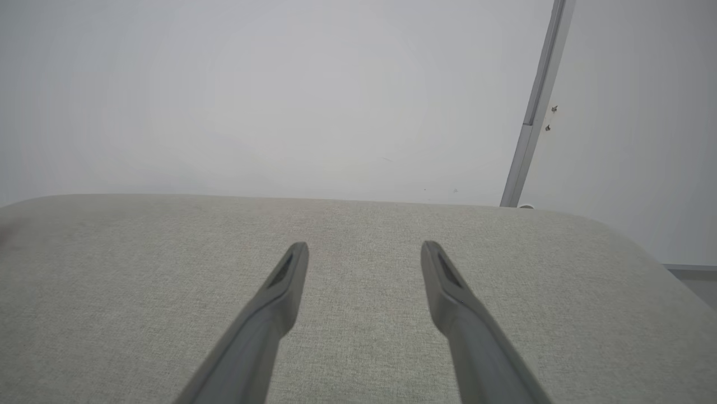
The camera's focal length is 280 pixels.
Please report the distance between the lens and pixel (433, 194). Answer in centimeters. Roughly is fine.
59 centimeters

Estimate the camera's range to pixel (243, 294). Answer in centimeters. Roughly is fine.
26 centimeters

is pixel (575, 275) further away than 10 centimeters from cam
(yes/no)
yes

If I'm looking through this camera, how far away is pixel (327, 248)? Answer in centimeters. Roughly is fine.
32 centimeters

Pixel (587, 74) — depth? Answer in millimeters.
509 millimeters

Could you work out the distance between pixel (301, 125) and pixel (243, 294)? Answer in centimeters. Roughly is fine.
37 centimeters

